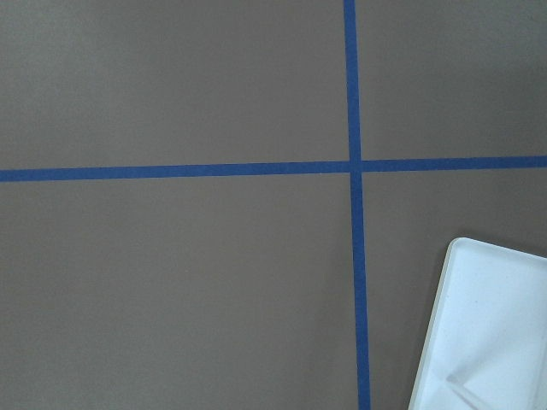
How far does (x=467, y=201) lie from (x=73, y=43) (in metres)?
0.360

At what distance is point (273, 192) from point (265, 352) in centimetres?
13.3

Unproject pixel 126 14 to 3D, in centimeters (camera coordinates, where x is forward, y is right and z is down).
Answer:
(34.2, -12.7, -16.6)

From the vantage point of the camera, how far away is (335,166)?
1.100ft

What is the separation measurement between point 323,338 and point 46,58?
13.17 inches

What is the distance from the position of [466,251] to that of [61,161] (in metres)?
0.347

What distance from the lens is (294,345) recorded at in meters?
0.329

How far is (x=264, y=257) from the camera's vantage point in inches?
13.08

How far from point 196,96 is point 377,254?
0.202 meters

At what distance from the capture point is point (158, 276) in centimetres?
33.2

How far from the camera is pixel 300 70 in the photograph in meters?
0.339

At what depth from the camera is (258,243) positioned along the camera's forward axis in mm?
333

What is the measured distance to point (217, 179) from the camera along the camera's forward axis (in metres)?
0.335

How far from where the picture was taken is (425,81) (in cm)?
33.8

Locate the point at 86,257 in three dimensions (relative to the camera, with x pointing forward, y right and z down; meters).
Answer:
(0.333, -0.157, 0.042)

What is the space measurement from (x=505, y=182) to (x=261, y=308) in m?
0.231

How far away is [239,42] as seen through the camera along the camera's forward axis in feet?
1.116

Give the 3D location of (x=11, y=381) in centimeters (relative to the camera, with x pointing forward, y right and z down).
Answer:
(32.9, -21.8, 14.5)
